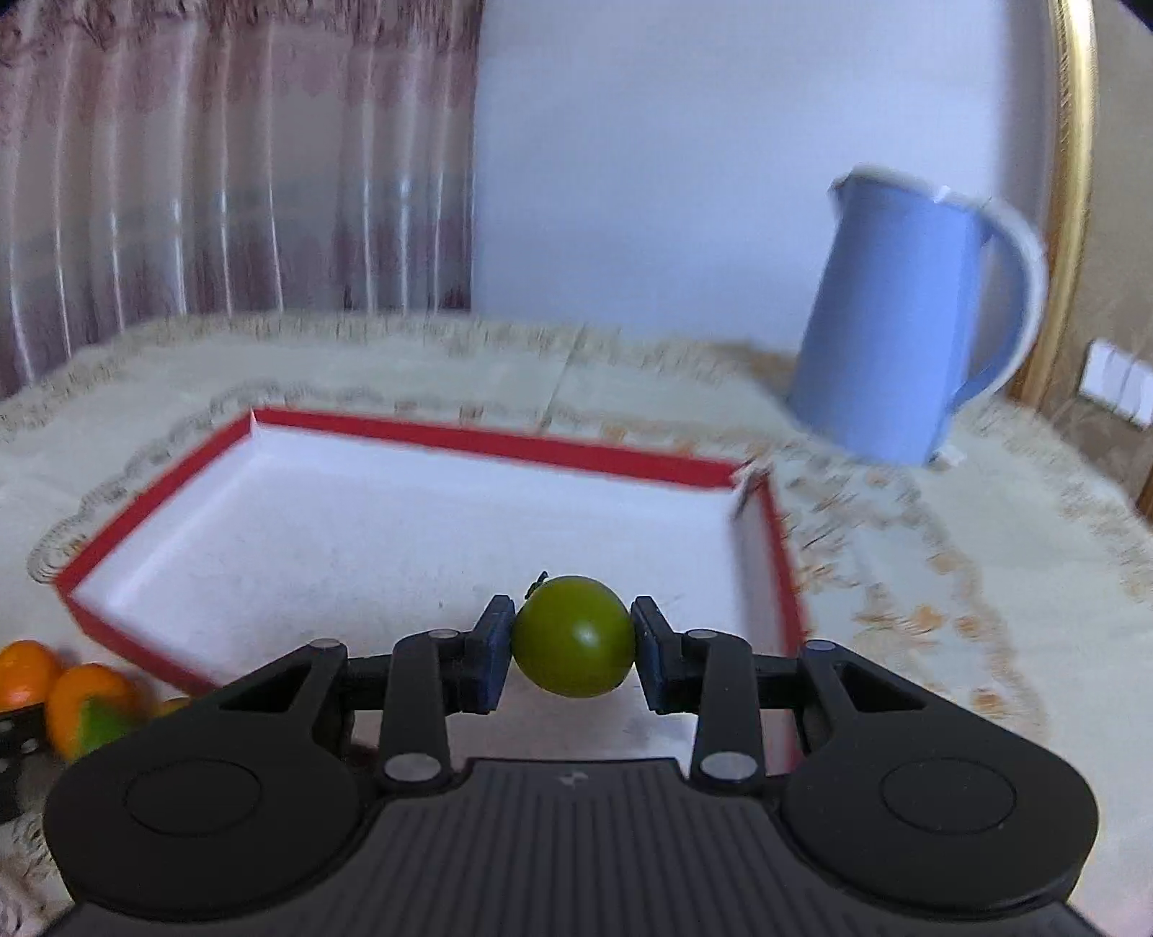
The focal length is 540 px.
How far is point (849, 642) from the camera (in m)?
0.225
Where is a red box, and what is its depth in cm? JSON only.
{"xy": [462, 440], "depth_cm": 30.4}
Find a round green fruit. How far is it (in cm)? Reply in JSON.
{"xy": [573, 635], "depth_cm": 12.1}
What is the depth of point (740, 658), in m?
0.086
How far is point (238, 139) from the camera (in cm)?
71.9
